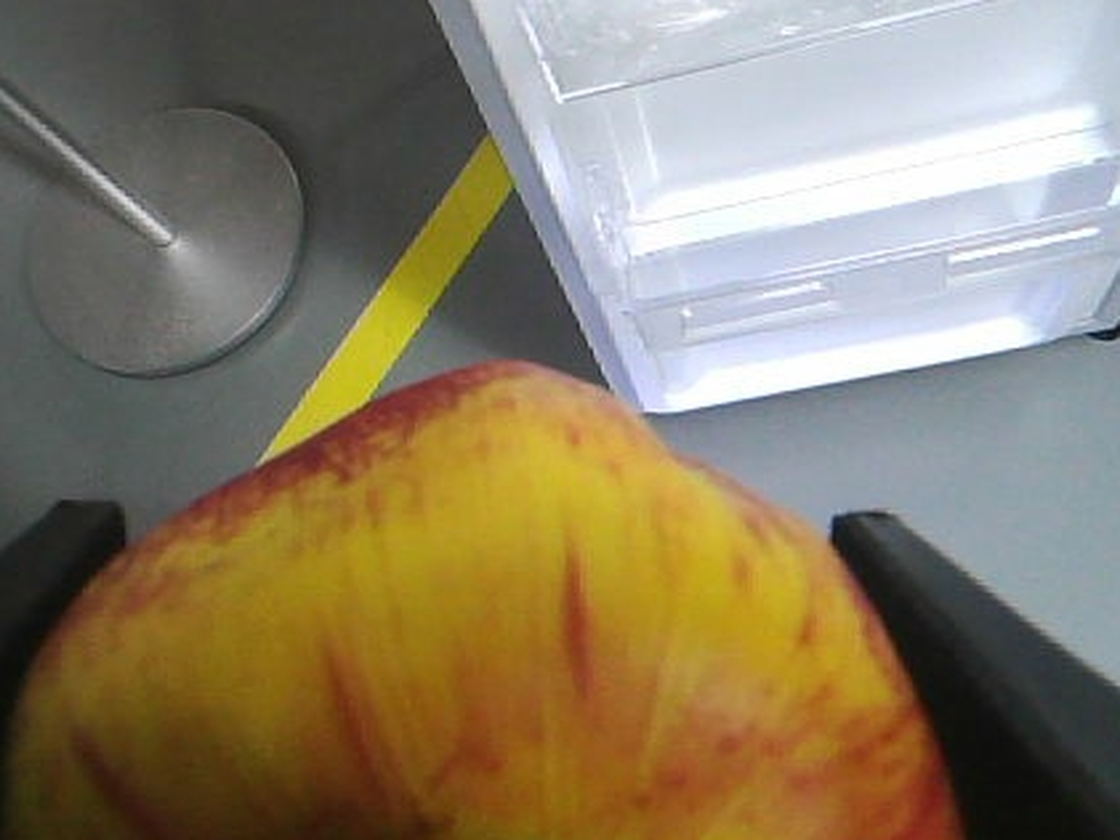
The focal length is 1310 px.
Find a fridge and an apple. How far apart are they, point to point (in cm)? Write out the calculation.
Fridge: pixel (892, 11), depth: about 42.7 cm
Apple: pixel (482, 676), depth: about 8.1 cm
Offset in the image plane: about 17.3 cm
Depth offset = 42.7 - 8.1 = 34.6 cm
Distance = sqrt(offset in the image plane^2 + depth offset^2) = sqrt(17.3^2 + 34.6^2) = 38.7 cm
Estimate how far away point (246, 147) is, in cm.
129.2
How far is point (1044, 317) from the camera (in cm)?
93.1
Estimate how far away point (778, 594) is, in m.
0.088
